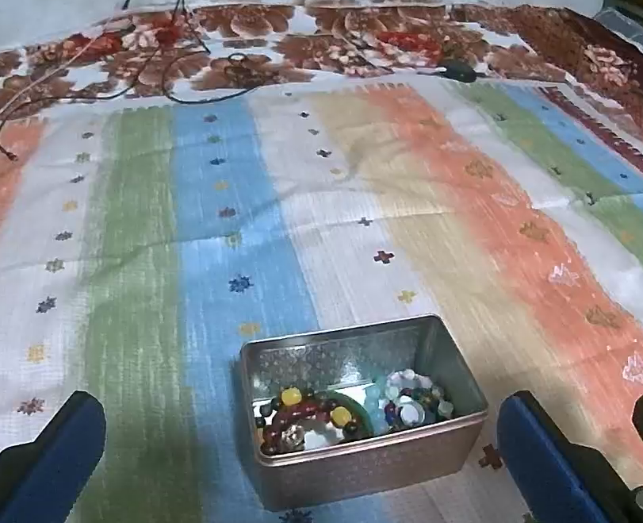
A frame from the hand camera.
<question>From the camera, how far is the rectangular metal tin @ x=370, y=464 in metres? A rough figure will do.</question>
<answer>~0.27 meters</answer>
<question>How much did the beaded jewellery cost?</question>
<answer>Can't tell from the photo.</answer>
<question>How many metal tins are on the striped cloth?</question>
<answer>There is one metal tin.</answer>
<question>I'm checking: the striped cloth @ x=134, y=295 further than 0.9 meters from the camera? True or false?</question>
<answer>false</answer>
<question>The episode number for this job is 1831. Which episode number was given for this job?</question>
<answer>Episode 1831.</answer>
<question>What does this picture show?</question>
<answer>An open metal tin holding beaded jewellery sits on a colourful striped cloth, with a floral fabric and dark cables behind it and gripper fingers at the edges.</answer>
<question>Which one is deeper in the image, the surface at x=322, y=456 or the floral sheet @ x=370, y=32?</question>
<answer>the floral sheet @ x=370, y=32</answer>
